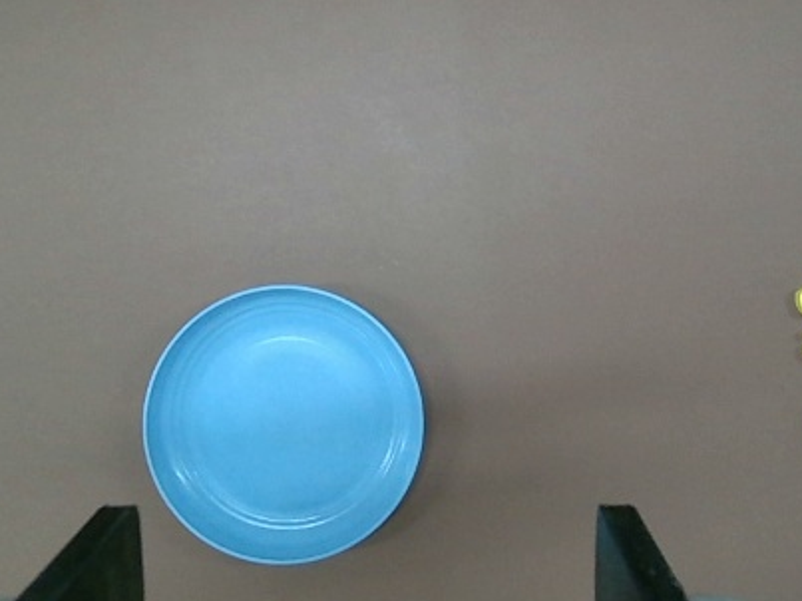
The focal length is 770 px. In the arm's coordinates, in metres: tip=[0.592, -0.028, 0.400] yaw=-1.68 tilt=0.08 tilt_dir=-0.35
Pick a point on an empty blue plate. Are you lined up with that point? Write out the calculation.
Empty blue plate: pixel (285, 422)
Spot straight below the gripper: (397, 308)
Gap right in the image ≈ -0.083 m
Gap up in the image ≈ -0.081 m
Image right, in the arm's axes = (cos(yaw), sin(yaw)) = (cos(-1.68), sin(-1.68)) = (-0.109, -0.994)
Image up, in the arm's axes = (-sin(yaw), cos(yaw)) = (0.994, -0.109)
Move = gap right × image right + gap up × image up = -0.083 × (-0.109, -0.994) + (-0.081) × (0.994, -0.109) = (-0.071, 0.091) m
Target = tip + move = (0.592, -0.028) + (-0.071, 0.091) = (0.521, 0.063) m
Length of the move = √((-0.071)² + 0.091²) = 0.115 m
Lined up (within 0.02 m)? 0.115 ≥ 0.02, so no
